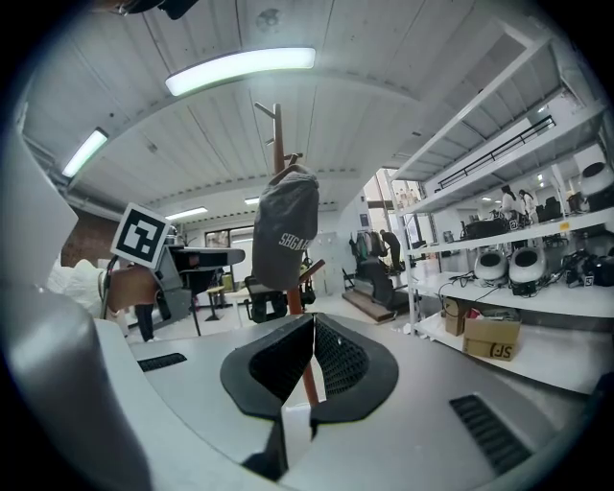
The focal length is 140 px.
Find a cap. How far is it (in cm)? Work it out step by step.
Position in the image: (286, 217)
Edges: (254, 224), (317, 230)
Span in the image = √((317 - 254)² + (230 - 224)²) = 63 px
Real span ≈ 12.0 cm
Distance = focal length × real span / span in the image = 140 × 12.0 / 63 = 26.7 cm
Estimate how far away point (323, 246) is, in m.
4.219
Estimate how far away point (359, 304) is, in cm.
260.2
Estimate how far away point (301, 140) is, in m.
1.878
